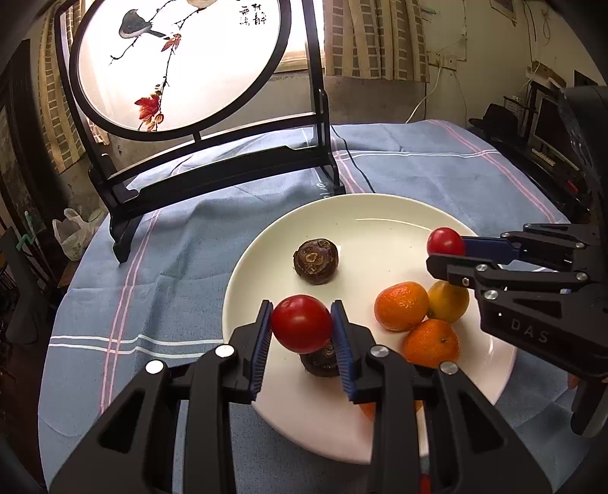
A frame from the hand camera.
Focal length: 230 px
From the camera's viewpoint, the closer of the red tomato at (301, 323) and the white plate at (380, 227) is the red tomato.
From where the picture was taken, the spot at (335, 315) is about 4 inches away.
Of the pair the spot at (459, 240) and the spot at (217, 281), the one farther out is the spot at (217, 281).
